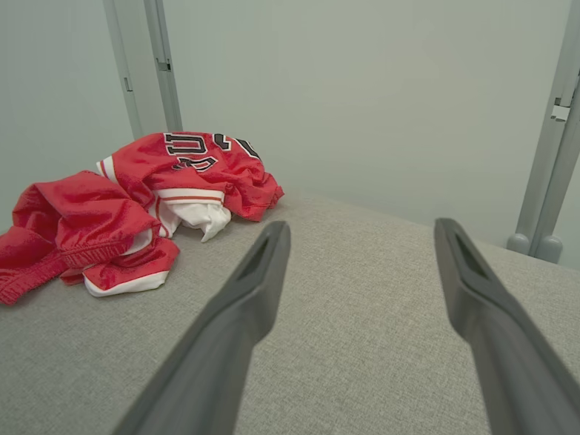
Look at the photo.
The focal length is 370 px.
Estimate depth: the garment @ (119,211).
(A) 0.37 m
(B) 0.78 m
A
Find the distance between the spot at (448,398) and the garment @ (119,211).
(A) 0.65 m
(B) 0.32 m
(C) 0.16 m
B
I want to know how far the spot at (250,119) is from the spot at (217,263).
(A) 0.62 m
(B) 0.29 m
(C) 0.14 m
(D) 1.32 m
A
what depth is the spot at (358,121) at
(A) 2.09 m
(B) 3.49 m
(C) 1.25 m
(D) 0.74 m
D
